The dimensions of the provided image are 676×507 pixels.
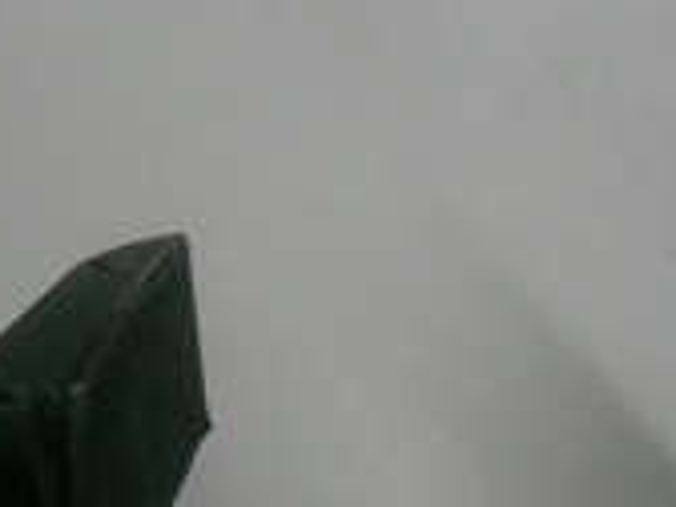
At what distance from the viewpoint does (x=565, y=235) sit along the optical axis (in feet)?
0.533

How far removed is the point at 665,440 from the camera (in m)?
0.136

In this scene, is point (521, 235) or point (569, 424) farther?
point (521, 235)

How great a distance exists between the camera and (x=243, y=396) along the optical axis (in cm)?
16.3

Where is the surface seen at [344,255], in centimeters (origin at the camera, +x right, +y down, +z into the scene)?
(0.2, 0.1, 17.4)

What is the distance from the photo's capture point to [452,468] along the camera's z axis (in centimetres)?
14.4

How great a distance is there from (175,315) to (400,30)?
12.3cm

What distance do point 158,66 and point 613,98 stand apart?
0.107m

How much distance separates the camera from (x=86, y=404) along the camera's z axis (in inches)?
2.96

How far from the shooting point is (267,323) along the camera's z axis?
170mm

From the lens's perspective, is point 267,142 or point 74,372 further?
point 267,142

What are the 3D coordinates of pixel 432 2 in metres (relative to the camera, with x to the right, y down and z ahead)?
(0.022, -0.058, 0.205)

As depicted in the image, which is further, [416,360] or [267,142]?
[267,142]

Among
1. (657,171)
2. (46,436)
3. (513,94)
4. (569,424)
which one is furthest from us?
(513,94)

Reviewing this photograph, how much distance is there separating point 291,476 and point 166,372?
6.3 centimetres

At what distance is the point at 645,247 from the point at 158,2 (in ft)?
0.458

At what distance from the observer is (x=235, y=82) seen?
20.8 cm

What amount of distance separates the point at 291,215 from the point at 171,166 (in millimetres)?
33

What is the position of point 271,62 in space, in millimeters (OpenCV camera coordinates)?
(-14, -44, 209)

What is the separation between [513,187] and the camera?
0.563 feet

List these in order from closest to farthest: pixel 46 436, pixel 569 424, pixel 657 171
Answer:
pixel 46 436, pixel 569 424, pixel 657 171

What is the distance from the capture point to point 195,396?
106 millimetres
